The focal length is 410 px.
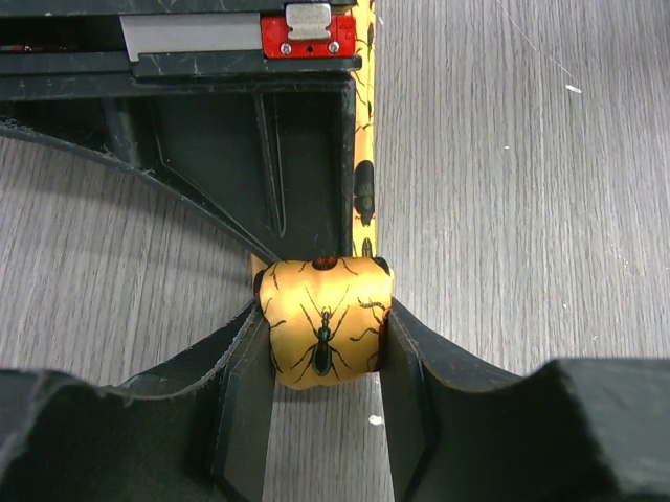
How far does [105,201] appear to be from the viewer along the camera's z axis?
0.154 m

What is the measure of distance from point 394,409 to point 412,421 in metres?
0.023

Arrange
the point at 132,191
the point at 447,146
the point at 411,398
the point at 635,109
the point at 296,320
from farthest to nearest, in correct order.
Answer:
the point at 635,109
the point at 447,146
the point at 132,191
the point at 296,320
the point at 411,398

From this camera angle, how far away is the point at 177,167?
12.2cm

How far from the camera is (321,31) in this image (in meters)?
0.086

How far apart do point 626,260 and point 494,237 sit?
0.219 feet

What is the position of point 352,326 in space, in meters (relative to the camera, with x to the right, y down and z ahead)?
(0.005, 0.021, 0.118)

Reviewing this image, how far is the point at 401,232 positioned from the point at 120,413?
0.140 meters

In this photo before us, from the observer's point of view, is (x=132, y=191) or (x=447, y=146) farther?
(x=447, y=146)

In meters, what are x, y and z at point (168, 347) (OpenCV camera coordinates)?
(-0.060, 0.034, 0.147)

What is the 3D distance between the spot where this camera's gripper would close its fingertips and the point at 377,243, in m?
0.036

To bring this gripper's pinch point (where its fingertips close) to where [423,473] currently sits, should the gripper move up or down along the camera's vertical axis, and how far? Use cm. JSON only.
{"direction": "down", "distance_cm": 2.2}

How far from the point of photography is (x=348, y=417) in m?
0.152

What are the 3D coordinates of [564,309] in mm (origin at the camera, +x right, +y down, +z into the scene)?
(99, 24, 177)

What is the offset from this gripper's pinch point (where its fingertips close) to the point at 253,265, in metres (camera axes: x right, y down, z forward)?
(-0.027, -0.014, 0.004)

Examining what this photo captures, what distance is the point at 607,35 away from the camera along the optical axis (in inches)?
8.59

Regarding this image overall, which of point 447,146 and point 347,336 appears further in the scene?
point 447,146

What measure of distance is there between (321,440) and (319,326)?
2.22 inches

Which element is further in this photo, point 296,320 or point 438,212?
point 438,212

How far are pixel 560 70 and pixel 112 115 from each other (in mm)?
208

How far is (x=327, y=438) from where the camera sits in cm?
14.9

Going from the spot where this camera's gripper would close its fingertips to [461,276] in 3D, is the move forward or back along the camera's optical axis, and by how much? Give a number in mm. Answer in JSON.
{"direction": "forward", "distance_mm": 22}

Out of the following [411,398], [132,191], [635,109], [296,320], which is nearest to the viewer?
[411,398]

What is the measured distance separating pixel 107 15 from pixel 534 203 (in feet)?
0.569

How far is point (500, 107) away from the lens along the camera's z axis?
0.195 m

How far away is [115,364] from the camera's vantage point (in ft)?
0.468

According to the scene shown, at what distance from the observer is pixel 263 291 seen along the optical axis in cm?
12.0
